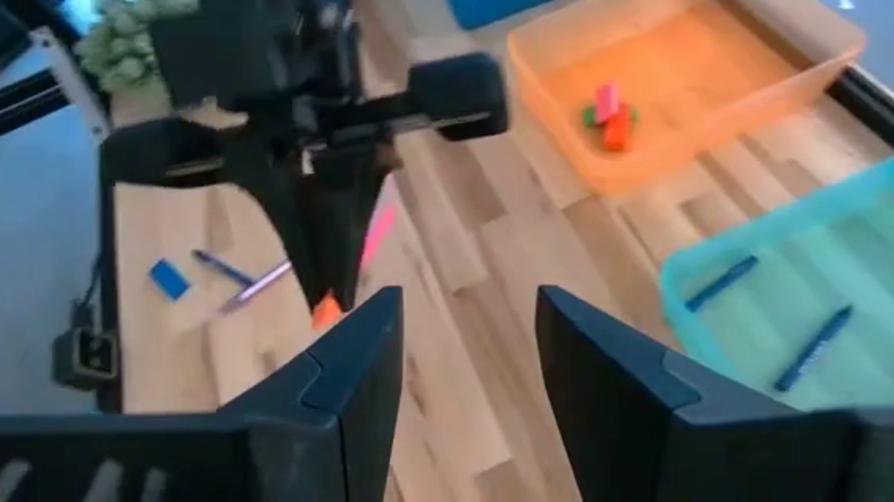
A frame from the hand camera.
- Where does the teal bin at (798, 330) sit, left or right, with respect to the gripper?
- Right for the teal bin at (798, 330).
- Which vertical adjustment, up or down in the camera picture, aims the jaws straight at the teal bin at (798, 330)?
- Head down to aim at the teal bin at (798, 330).
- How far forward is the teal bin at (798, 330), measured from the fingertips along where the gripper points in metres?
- 0.24 meters.
